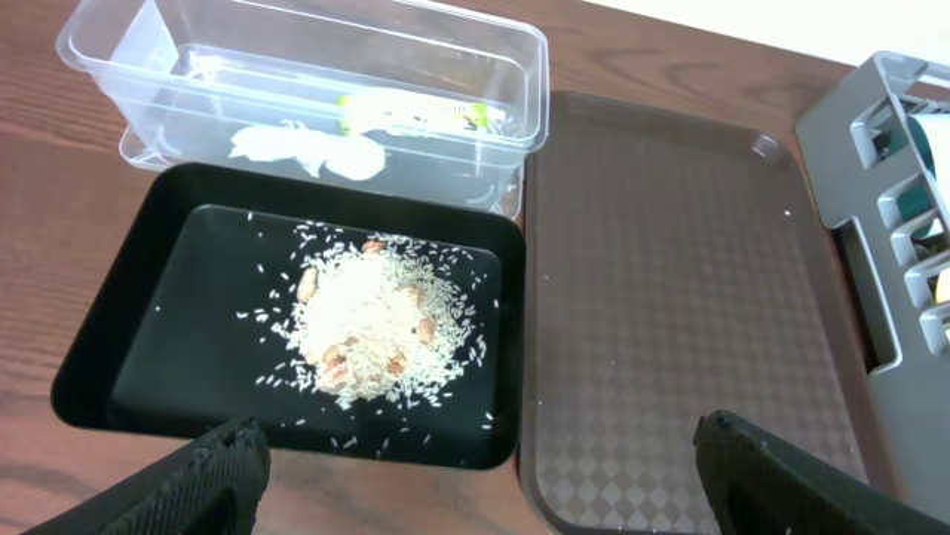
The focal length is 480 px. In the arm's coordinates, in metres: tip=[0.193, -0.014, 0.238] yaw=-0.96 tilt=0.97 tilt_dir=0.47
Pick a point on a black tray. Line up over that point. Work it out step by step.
Black tray: at (134, 335)
Where the gripper would land: (396, 499)
Offset right in the picture ≈ -0.184 m
Offset up in the picture ≈ 0.096 m
Picture right, in the arm's axes = (cos(yaw), sin(yaw)) = (cos(-0.96), sin(-0.96)) = (0.574, -0.819)
Picture up, in the arm's axes = (-sin(yaw), cos(yaw)) = (0.819, 0.574)
Move = offset right × picture right + offset up × picture up = -0.184 × (0.574, -0.819) + 0.096 × (0.819, 0.574) = (-0.027, 0.206) m
New position = tip + move = (0.193, -0.014) + (-0.027, 0.206) = (0.166, 0.192) m
Length of the move = √((-0.027)² + 0.206²) = 0.208 m
Lined up before the move (within 0.02 m)? 0.208 ≥ 0.02, so no
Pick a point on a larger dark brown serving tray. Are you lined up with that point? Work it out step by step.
Larger dark brown serving tray: at (670, 297)
Where the gripper would land: (396, 499)
Offset right in the picture ≈ 0.221 m
Offset up in the picture ≈ 0.161 m
Picture right, in the arm's axes = (cos(yaw), sin(yaw)) = (cos(-0.96), sin(-0.96)) = (0.574, -0.819)
Picture up, in the arm's axes = (-sin(yaw), cos(yaw)) = (0.819, 0.574)
Move = offset right × picture right + offset up × picture up = 0.221 × (0.574, -0.819) + 0.161 × (0.819, 0.574) = (0.259, -0.089) m
New position = tip + move = (0.193, -0.014) + (0.259, -0.089) = (0.452, -0.103) m
Length of the move = √(0.259² + (-0.089)²) = 0.274 m
Lined up (within 0.02 m)? 0.274 ≥ 0.02, so no
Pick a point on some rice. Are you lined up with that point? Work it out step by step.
Rice: at (377, 321)
Where the gripper would land: (396, 499)
Offset right in the picture ≈ -0.024 m
Offset up in the picture ≈ 0.118 m
Picture right, in the arm's axes = (cos(yaw), sin(yaw)) = (cos(-0.96), sin(-0.96)) = (0.574, -0.819)
Picture up, in the arm's axes = (-sin(yaw), cos(yaw)) = (0.819, 0.574)
Move = offset right × picture right + offset up × picture up = -0.024 × (0.574, -0.819) + 0.118 × (0.819, 0.574) = (0.083, 0.087) m
New position = tip + move = (0.193, -0.014) + (0.083, 0.087) = (0.276, 0.073) m
Length of the move = √(0.083² + 0.087²) = 0.120 m
Lined up (within 0.02 m)? 0.120 ≥ 0.02, so no
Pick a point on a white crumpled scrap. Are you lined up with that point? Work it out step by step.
White crumpled scrap: at (305, 146)
Where the gripper would land: (396, 499)
Offset right in the picture ≈ -0.092 m
Offset up in the picture ≈ 0.238 m
Picture right, in the arm's axes = (cos(yaw), sin(yaw)) = (cos(-0.96), sin(-0.96)) = (0.574, -0.819)
Picture up, in the arm's axes = (-sin(yaw), cos(yaw)) = (0.819, 0.574)
Move = offset right × picture right + offset up × picture up = -0.092 × (0.574, -0.819) + 0.238 × (0.819, 0.574) = (0.142, 0.212) m
New position = tip + move = (0.193, -0.014) + (0.142, 0.212) = (0.335, 0.198) m
Length of the move = √(0.142² + 0.212²) = 0.255 m
Lined up (within 0.02 m)? 0.255 ≥ 0.02, so no
